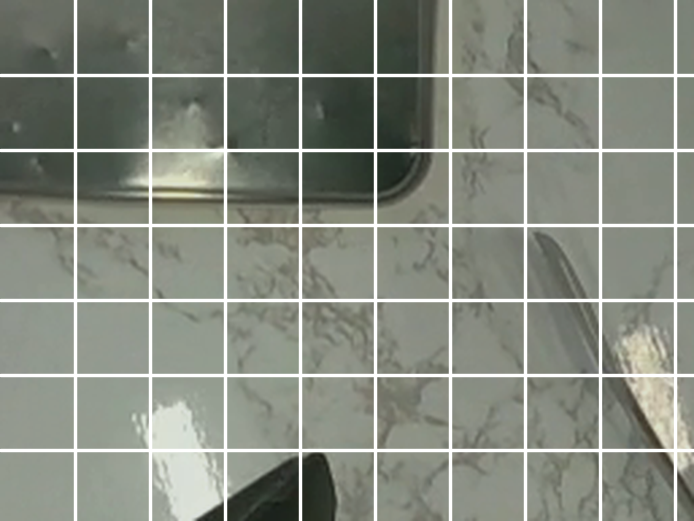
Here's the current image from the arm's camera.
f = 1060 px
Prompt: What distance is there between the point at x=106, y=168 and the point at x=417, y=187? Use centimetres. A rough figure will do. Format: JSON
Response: {"answer_cm": 10}

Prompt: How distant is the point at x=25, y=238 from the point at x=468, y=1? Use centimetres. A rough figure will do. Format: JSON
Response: {"answer_cm": 17}

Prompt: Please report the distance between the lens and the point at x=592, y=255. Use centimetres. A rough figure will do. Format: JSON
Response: {"answer_cm": 37}

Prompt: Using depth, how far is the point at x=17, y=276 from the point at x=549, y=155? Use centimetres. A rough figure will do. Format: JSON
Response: {"answer_cm": 18}

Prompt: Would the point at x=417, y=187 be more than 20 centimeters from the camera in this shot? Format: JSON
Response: {"answer": true}

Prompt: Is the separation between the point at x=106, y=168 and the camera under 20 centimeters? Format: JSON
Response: {"answer": false}

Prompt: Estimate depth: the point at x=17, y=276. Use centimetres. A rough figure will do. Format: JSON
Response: {"answer_cm": 37}

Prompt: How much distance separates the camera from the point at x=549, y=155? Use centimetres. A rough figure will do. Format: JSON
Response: {"answer_cm": 37}

